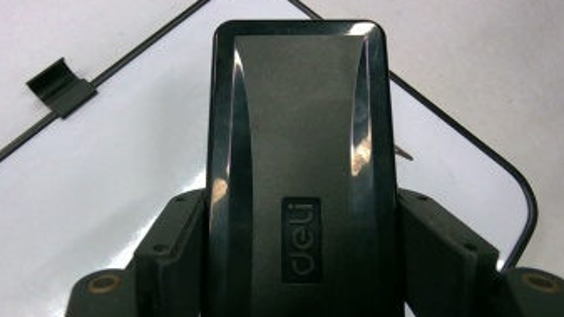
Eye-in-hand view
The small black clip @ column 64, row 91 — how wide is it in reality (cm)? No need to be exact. 2 cm
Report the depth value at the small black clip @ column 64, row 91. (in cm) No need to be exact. 14 cm
